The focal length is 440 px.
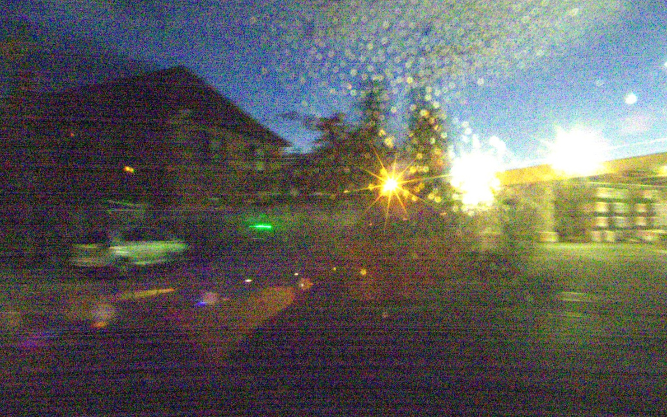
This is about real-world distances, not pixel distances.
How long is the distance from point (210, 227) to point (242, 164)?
809cm

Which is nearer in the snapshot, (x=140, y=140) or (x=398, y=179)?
(x=398, y=179)

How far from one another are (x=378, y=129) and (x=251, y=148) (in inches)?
749

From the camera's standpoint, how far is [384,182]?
9.06 metres

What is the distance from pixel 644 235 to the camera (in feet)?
170

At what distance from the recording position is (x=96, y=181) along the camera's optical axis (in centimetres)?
2309

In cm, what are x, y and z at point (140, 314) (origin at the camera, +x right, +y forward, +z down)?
(-360, 834, 191)

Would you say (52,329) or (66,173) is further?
(66,173)

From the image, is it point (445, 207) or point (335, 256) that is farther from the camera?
point (335, 256)

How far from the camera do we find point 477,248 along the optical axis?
1493 centimetres

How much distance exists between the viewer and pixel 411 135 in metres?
10.9

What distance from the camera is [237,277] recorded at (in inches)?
521

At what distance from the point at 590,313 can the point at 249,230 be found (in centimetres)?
1436

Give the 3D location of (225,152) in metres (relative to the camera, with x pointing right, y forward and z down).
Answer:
(-5.90, 24.63, -2.96)

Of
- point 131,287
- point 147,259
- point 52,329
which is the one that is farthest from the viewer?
point 147,259

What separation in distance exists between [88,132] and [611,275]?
2386cm

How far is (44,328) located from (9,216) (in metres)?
23.9

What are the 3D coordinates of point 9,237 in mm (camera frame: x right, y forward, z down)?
(-18889, 26527, 1649)

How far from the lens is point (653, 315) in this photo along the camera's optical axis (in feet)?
24.2

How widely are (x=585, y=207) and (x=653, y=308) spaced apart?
49.1 meters

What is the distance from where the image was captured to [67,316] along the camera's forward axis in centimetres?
836

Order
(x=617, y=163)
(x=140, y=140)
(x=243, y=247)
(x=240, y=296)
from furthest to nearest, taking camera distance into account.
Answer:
(x=617, y=163) > (x=140, y=140) > (x=243, y=247) > (x=240, y=296)

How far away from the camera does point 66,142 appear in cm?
2416
